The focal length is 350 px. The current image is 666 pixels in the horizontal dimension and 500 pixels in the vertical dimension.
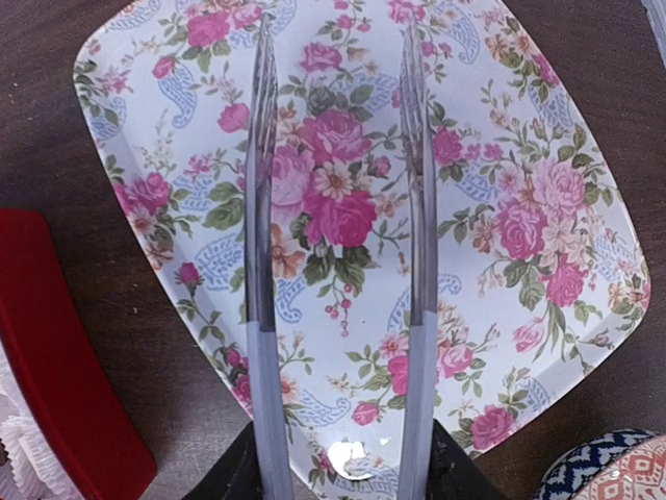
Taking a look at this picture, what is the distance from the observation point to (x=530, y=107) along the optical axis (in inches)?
6.03

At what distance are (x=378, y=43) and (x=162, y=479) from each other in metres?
0.268

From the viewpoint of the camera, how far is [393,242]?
0.507ft

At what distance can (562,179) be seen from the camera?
0.155 metres

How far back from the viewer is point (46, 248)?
0.149 meters

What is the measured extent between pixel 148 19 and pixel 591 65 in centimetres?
25.8

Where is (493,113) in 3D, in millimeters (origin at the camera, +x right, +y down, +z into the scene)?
(76, -65, 153)

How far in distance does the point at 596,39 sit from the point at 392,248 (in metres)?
0.195

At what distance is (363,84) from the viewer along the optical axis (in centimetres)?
15.2

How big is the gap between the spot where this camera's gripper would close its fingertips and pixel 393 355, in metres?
0.069

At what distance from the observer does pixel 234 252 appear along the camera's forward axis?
0.155 m

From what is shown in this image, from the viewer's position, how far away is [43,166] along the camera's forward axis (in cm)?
15.6

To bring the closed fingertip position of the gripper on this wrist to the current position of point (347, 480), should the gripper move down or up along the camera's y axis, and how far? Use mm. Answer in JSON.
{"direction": "down", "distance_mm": 68}

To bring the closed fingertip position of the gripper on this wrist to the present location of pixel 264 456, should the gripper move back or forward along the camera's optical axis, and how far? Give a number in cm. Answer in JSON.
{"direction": "back", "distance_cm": 2.1}

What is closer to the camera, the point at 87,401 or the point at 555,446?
the point at 87,401

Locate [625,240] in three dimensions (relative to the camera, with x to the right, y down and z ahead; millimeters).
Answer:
(155, -4, 146)

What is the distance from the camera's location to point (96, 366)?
0.506 feet

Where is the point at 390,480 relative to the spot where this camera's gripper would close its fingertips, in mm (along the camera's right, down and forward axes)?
(25, 65, 61)

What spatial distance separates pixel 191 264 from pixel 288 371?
0.221ft

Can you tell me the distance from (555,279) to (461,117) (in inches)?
3.69

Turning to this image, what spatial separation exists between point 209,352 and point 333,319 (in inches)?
2.25

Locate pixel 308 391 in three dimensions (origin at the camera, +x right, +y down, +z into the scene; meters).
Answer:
(-0.014, 0.068, 0.157)

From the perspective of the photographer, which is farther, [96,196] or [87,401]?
[96,196]

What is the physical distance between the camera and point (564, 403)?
0.530ft
